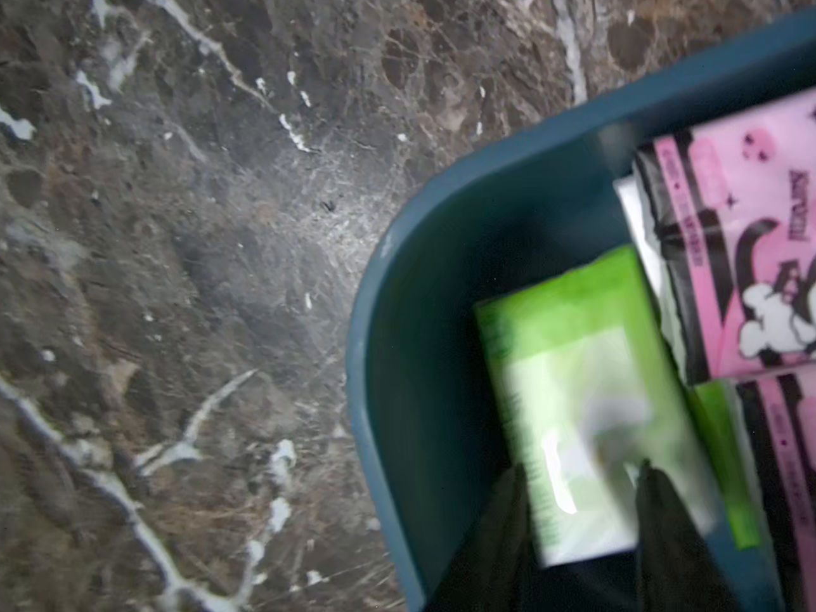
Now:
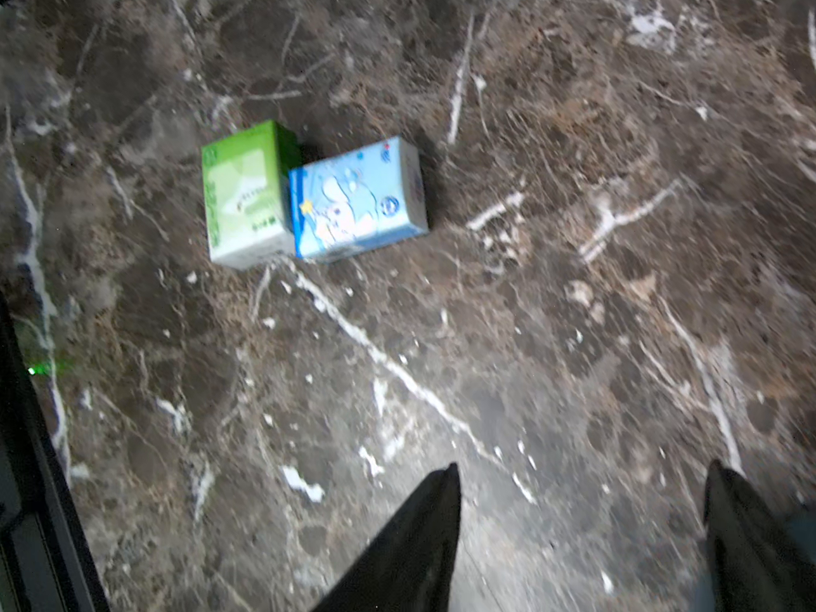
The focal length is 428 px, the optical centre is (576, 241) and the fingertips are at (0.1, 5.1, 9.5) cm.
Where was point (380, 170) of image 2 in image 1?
out of view
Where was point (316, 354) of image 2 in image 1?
out of view
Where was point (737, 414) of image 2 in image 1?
[593, 41]
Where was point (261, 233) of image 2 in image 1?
out of view
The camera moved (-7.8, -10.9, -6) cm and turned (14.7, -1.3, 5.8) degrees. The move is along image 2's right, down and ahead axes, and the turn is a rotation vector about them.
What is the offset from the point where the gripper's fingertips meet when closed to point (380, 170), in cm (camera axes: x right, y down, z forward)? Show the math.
Match in image 1: out of view, so can't triangulate
Depth by eye ≈ 24.6 cm
Right of the camera ≈ -11.3 cm
Down from the camera ≈ -3.8 cm
From the fingertips = (right, down, depth) − fingertips = (-11.3, -3.8, 24.6) − (0.1, 5.1, 9.5) = (-11.4, -8.9, 15.1) cm
If I closed now, would that point be between the fingertips? no
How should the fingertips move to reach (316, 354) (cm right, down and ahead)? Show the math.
Match in image 1: out of view, so can't triangulate
Depth by eye ≈ 26.3 cm
Right of the camera ≈ -16.0 cm
Down from the camera ≈ 6.4 cm
From the fingertips = (right, down, depth) − fingertips = (-16.0, 6.4, 26.3) − (0.1, 5.1, 9.5) = (-16.1, 1.3, 16.8) cm
If I closed now, would that point be between the fingertips? no
